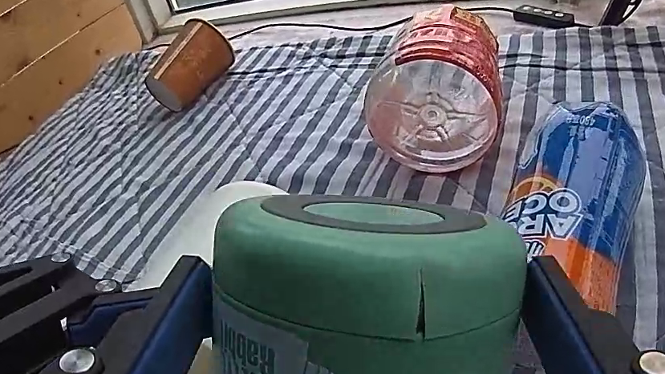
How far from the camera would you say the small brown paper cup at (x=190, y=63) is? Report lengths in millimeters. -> around 490mm
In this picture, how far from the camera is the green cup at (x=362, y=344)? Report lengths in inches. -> around 3.2in
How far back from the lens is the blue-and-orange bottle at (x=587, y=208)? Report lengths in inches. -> around 7.1in
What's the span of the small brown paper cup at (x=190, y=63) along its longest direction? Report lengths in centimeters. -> around 10.1cm
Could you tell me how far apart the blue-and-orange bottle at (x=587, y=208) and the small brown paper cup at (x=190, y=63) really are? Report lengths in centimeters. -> around 42.1cm
